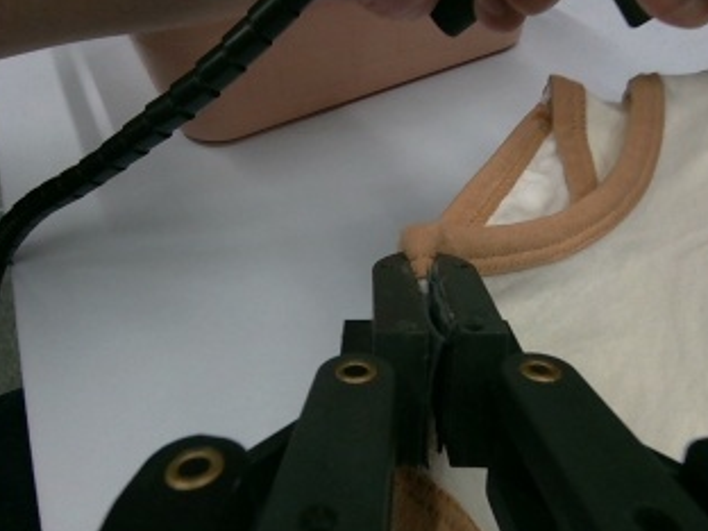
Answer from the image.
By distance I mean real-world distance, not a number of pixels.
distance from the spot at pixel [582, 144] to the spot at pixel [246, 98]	170 mm
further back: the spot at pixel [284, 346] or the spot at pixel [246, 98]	the spot at pixel [246, 98]
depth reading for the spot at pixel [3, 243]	236 mm
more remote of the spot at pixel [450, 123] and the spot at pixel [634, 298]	the spot at pixel [450, 123]
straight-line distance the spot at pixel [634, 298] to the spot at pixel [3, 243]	281 mm
